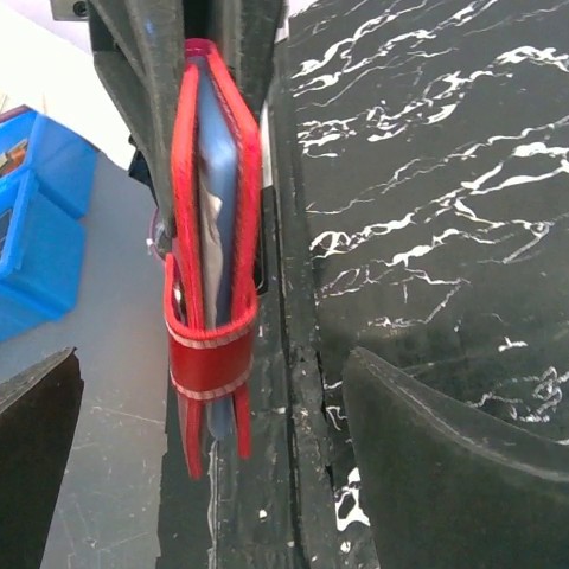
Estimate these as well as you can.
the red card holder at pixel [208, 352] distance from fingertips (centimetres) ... 3.7
